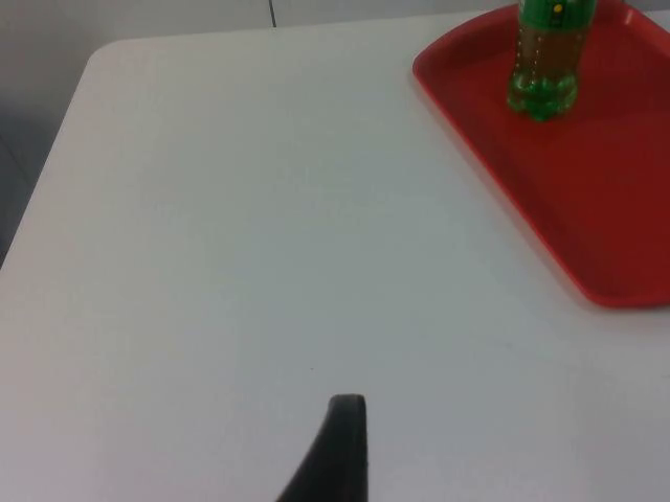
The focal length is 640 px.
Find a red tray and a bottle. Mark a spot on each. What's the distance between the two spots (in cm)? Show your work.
Red tray: at (584, 175), depth ≈ 54.8 cm
Bottle: at (555, 26), depth ≈ 52.1 cm
Difference across the image ≈ 12.1 cm
Depth difference = 54.8 - 52.1 = 2.7 cm
Straight-line distance = sqrt(difference across the image^2 + depth difference^2) = sqrt(12.1^2 + 2.7^2) = 12.4 cm
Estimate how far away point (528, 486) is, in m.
0.386
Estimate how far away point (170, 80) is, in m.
0.693
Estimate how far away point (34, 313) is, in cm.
50.2
